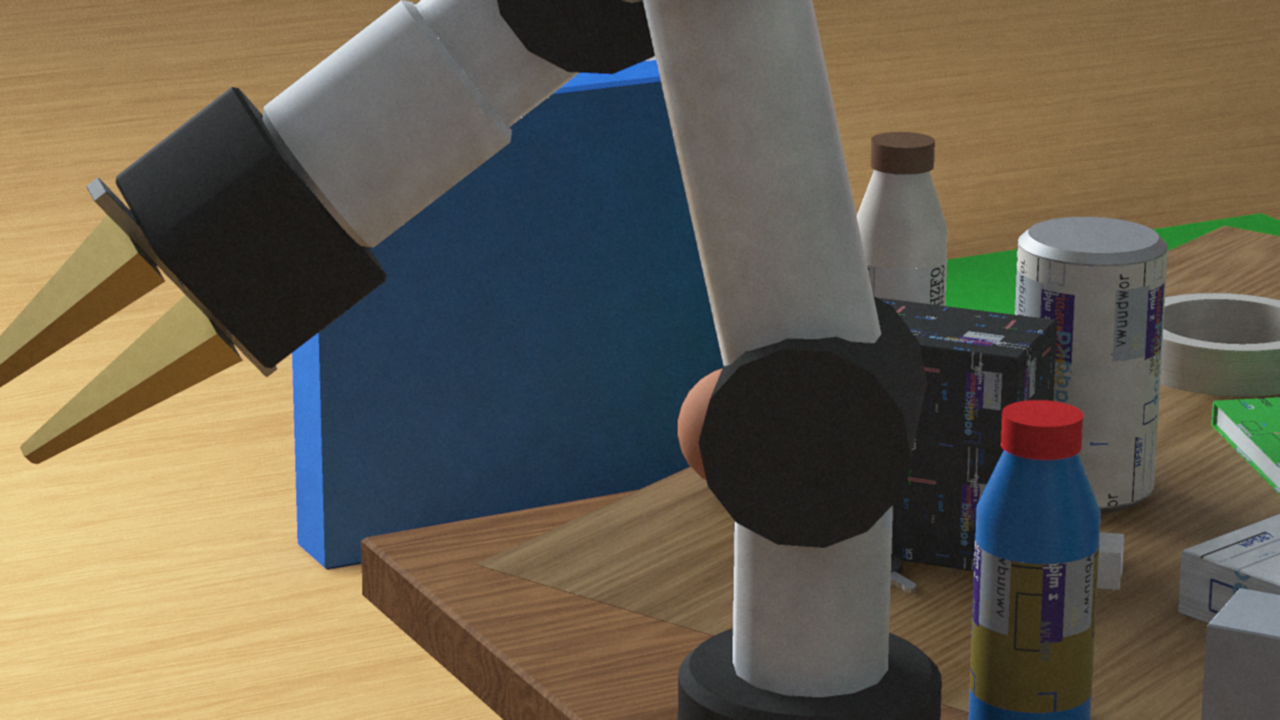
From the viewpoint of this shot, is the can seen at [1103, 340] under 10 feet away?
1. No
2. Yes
2
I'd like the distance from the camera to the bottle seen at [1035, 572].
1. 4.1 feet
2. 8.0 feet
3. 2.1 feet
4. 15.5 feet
1
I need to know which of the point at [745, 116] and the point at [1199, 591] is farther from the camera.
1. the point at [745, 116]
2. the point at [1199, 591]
2
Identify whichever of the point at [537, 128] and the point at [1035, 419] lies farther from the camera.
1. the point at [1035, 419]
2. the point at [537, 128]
2
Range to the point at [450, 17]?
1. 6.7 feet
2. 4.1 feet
2
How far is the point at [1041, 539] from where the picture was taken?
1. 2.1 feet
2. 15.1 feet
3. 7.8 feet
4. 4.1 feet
4
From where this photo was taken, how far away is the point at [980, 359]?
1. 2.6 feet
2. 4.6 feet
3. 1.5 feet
2
